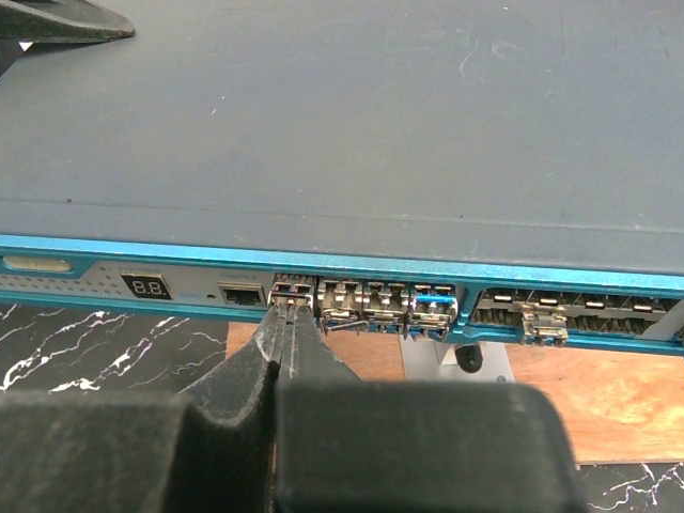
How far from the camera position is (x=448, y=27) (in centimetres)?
22.8

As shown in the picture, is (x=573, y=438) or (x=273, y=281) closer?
(x=273, y=281)

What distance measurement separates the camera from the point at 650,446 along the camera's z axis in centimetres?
40.6

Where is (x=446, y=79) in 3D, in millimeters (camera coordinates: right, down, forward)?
(44, -75, 201)

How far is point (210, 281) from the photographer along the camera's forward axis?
0.513ft

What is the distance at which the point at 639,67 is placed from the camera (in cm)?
20.3

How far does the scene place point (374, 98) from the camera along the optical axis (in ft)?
0.632

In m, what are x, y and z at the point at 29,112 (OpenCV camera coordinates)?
(-0.134, -0.062, 0.190)

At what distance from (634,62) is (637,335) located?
0.395 feet

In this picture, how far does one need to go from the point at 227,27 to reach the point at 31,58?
0.322 feet

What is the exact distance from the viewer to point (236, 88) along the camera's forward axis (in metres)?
0.198

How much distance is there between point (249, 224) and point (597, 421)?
401 mm

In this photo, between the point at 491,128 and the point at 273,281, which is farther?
the point at 491,128

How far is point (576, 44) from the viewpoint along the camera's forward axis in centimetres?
21.6

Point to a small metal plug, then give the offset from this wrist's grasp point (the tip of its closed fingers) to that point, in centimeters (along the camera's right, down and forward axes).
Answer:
[290, 286], offset (0.1, -0.9, -0.1)

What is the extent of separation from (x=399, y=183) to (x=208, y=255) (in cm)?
6.8

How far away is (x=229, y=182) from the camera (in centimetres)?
16.2

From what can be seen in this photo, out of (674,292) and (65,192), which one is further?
(65,192)
